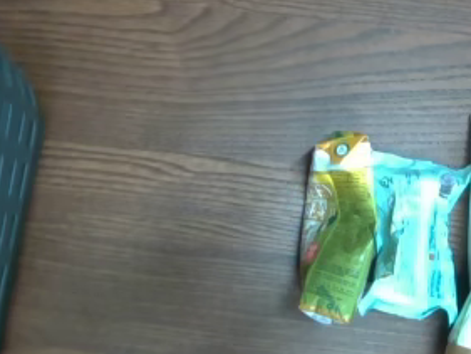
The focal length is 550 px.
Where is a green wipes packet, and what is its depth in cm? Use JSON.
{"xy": [418, 185], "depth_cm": 40.2}
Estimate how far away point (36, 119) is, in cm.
39.7
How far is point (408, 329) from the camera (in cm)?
43.5
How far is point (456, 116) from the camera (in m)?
0.444
